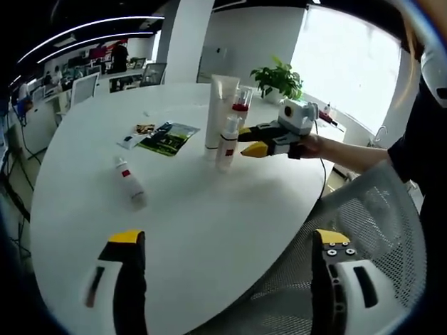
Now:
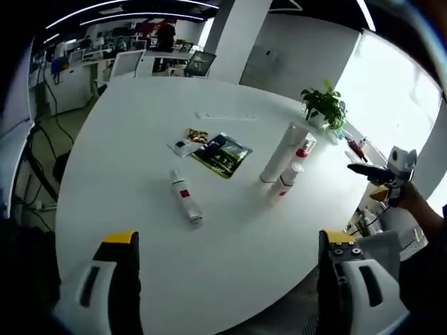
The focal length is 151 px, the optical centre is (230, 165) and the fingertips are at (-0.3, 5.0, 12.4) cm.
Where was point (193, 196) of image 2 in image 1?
[137, 178]
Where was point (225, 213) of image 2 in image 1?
[171, 187]
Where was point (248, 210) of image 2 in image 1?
[196, 179]
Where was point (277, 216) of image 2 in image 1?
[230, 179]
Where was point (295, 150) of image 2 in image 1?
[230, 104]
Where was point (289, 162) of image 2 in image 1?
[224, 116]
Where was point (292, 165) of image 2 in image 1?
[227, 117]
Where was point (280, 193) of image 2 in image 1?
[226, 153]
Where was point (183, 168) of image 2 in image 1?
[130, 157]
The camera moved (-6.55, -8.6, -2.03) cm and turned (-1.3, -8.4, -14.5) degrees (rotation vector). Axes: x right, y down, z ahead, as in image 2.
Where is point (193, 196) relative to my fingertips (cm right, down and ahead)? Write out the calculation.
In image 1: (137, 178)
Lens distortion: too large to triangulate
Depth by eye ≈ 29.7 cm
Right of the camera ≈ -7.6 cm
Down from the camera ≈ 6.5 cm
From the fingertips = (right, down, depth) - fingertips = (-7.6, 6.5, 29.7) - (-0.3, 5.0, 12.4) = (-7.3, 1.5, 17.3) cm
Between the fingers? no
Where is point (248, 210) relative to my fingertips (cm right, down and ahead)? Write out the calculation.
In image 1: (196, 179)
Lens distortion: small
Corrected for the turn = (196, 179) rotated by (1.3, 8.4, 14.5) degrees = (217, 169)
Parallax in y = 169 - 210 = -41 px
Pixels from centre = 169 - 165 = 4 px
Depth = (focal length · move down - pixels from centre · move ahead) / parallax = (151 · (-8.6) - 4 · (-2.03)) / (-41) = (-1298.6 - (-8.12)) / (-41) = -1290.48 / (-41) = 31.5 cm
Right of the camera ≈ 3.8 cm
Down from the camera ≈ 9.8 cm
From the fingertips = (right, down, depth) - fingertips = (3.8, 9.8, 31.5) - (-0.3, 5.0, 12.4) = (4.1, 4.8, 19.1) cm
Between the fingers? no
